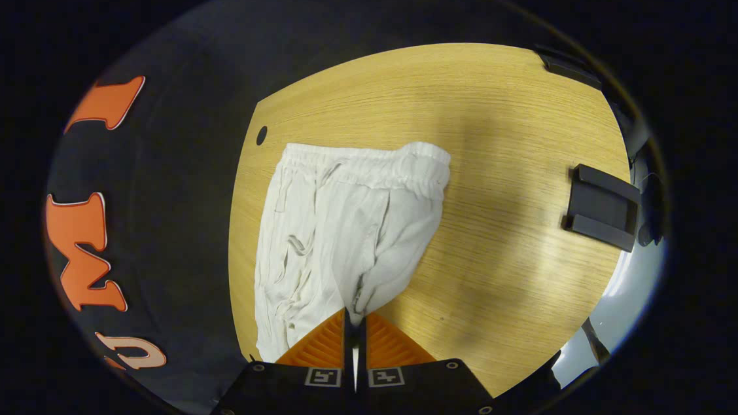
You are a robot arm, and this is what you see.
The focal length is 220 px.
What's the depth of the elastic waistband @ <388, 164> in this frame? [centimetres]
20.5 cm
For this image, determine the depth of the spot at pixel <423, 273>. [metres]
0.190 m
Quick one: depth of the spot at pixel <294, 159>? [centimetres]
30.7 cm
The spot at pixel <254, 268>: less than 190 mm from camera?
No
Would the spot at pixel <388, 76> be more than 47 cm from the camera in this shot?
No
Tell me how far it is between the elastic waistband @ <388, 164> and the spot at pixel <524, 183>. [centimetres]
13.1 cm
